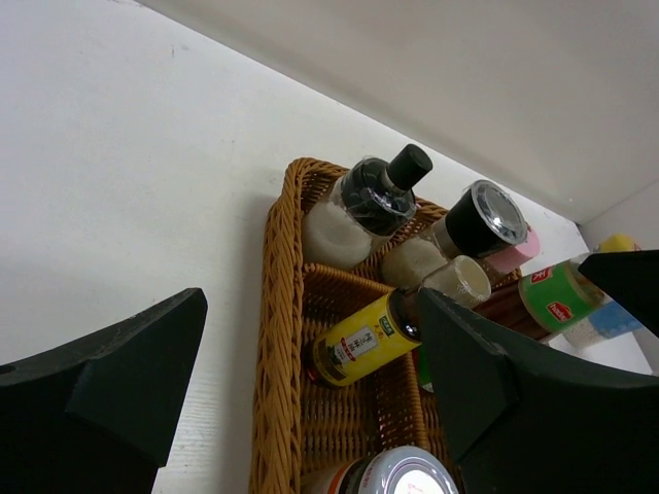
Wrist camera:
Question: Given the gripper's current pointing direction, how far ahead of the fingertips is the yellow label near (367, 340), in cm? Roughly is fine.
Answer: 4 centimetres

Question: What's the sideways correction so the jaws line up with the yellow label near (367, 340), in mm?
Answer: 34 millimetres right

